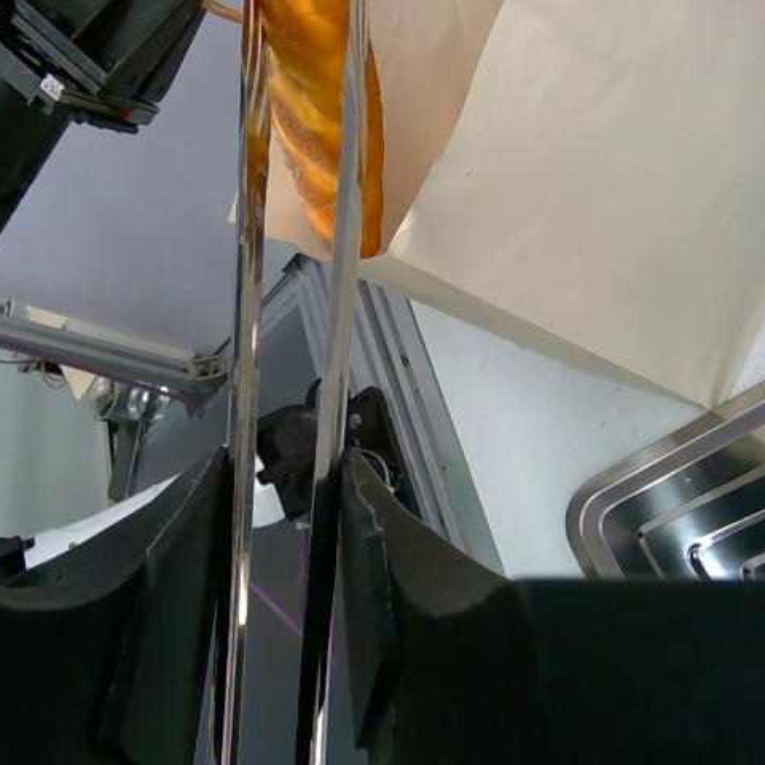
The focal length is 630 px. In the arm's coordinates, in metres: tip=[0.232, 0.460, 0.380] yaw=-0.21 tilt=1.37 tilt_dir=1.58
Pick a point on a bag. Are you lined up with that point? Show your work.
Bag: at (603, 182)
Spot straight below the gripper: (742, 572)
Gap right in the image ≈ 0.043 m (measured parallel to the ground, though from here the point appears left of the landing spot)
Gap up in the image ≈ 0.129 m
Image right, in the arm's axes = (cos(yaw), sin(yaw)) = (cos(-0.21), sin(-0.21)) = (0.978, -0.208)
Image up, in the arm's axes = (-sin(yaw), cos(yaw)) = (0.208, 0.978)
Move = gap right * image right + gap up * image up = 0.043 * (0.978, -0.208) + 0.129 * (0.208, 0.978) = (0.069, 0.117) m
New position = tip + move = (0.232, 0.460) + (0.069, 0.117) = (0.301, 0.577) m
Length of the move = sqrt(0.069^2 + 0.117^2) = 0.136 m
Lined up (within 0.02 m)? 0.136 >= 0.02, so no
